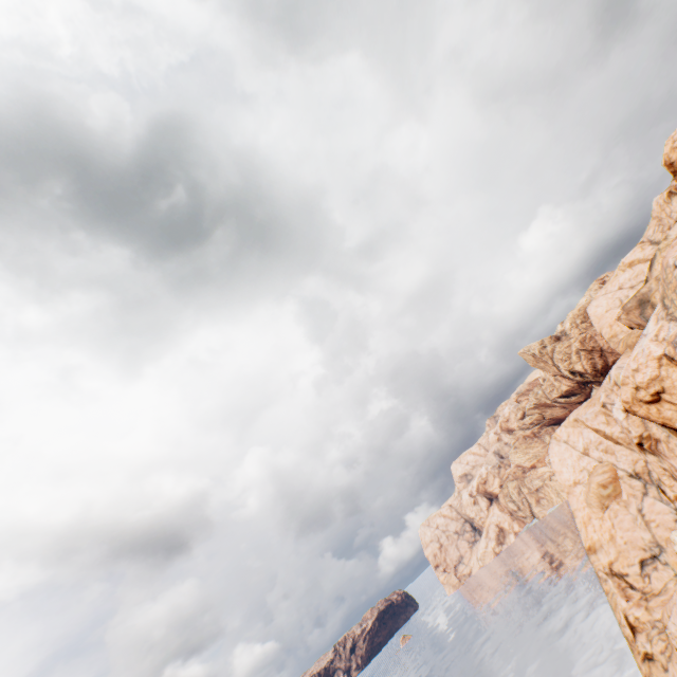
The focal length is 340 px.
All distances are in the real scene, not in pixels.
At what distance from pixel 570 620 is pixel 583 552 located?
23592mm

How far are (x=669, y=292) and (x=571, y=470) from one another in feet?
103

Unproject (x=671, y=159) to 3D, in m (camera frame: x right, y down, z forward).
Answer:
(36.36, -19.60, 37.00)

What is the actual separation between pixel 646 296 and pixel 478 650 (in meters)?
78.3

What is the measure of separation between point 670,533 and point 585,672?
21.6m

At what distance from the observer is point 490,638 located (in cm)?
7088

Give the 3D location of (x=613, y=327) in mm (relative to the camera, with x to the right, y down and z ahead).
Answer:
(34541, -1398, 42594)

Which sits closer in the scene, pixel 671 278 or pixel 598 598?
pixel 671 278

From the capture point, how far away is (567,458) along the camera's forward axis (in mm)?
45750

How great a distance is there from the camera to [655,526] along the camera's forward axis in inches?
1396

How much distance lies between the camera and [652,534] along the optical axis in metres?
35.9

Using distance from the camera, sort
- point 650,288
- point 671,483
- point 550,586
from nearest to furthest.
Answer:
point 671,483, point 650,288, point 550,586

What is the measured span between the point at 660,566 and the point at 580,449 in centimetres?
1300

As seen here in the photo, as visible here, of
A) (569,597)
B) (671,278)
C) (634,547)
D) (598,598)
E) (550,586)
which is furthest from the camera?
(550,586)

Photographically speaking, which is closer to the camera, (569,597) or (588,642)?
(588,642)

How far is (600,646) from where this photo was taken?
41.5 metres

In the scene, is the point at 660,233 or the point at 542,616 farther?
the point at 542,616

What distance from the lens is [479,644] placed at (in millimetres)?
72625

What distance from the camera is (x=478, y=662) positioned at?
65.4 meters

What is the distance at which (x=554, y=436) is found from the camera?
48500 mm

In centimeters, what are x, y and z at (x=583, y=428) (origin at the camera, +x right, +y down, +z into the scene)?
(3142, 1161, 4344)

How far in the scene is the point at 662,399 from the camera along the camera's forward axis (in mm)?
24406

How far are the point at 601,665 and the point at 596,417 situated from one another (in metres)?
28.2
